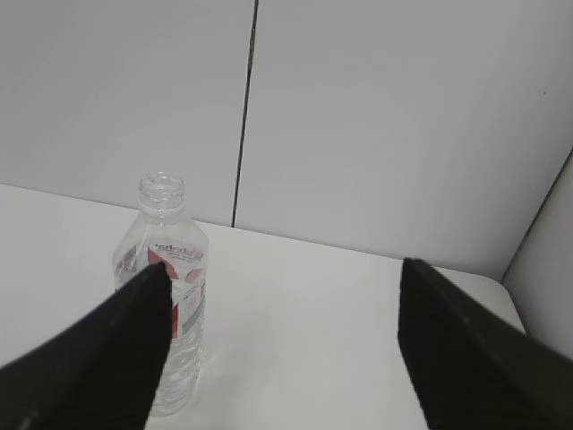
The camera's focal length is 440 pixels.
Depth of the bottle at pixel (182, 270) from the viewer in meters? Leave out the unit.
Answer: 0.308
What is the depth value of the point at (25, 82) in meters? Leave out the unit.
Answer: 0.544
Check whether the distance from the camera to the point at (475, 375) exceeds 0.13 meters.
Answer: No.
What's the distance between the point at (417, 179) and the bottle at pixel (182, 270) in meters? Leave out the unit.
Answer: 0.353
depth of the point at (417, 179)
Measure in meters. Leave out the unit.
Answer: 0.559
what is distance of the point at (430, 69) to the camera
Measure in meters. Leave out the unit.
Answer: 0.482
Compute the depth of the point at (389, 202) in camera coordinates. Measure in meters. Leave out the unit.
Answer: 0.582
Measure the point at (389, 202) to the point at (430, 69), straight line. Measure in meters. Leave out the unit.
Answer: 0.179
